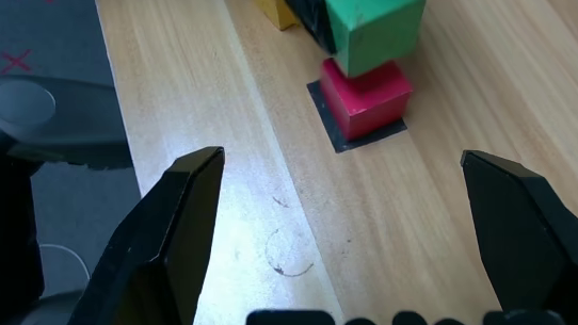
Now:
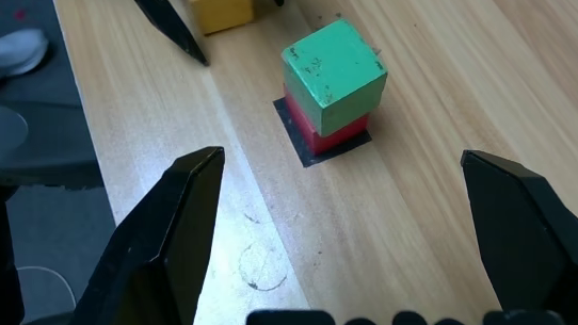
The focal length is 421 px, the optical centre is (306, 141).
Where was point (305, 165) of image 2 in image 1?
[337, 151]
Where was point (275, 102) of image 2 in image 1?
[309, 85]
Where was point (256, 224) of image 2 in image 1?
[284, 208]
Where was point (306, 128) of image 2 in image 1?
[340, 113]
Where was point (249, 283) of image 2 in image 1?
[274, 268]
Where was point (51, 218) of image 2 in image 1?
[71, 198]
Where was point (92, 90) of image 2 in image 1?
[123, 64]
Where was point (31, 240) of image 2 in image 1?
[51, 218]
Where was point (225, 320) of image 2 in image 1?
[248, 303]
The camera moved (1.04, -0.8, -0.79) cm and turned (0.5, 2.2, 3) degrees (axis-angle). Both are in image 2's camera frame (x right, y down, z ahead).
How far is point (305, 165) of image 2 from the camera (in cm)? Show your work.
Same point in image 1: (337, 151)
Lens distortion: small
Corrected for the turn = (337, 151) rotated by (-0.5, -2.2, -3) degrees = (321, 153)
Disparity in x = 321 − 305 = 16 px
Pixels from centre = 321 − 306 = 15 px
Depth = (focal length × move right − pixels from centre × move ahead) / disparity = (421 × 1.04 − 15 × (-0.79)) / 16 = (437.84 − (-11.85)) / 16 = 449.69 / 16 = 28.1 cm
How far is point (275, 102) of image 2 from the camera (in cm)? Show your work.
Same point in image 1: (309, 85)
Lens distortion: small
Corrected for the turn = (309, 85) rotated by (-0.5, -2.2, -3) degrees = (290, 89)
Disparity in x = 290 − 275 = 15 px
Pixels from centre = 290 − 306 = -16 px
Depth = (focal length × move right − pixels from centre × move ahead) / disparity = (421 × 1.04 − (-16) × (-0.79)) / 15 = (437.84 − 12.64) / 15 = 425.2 / 15 = 28.3 cm
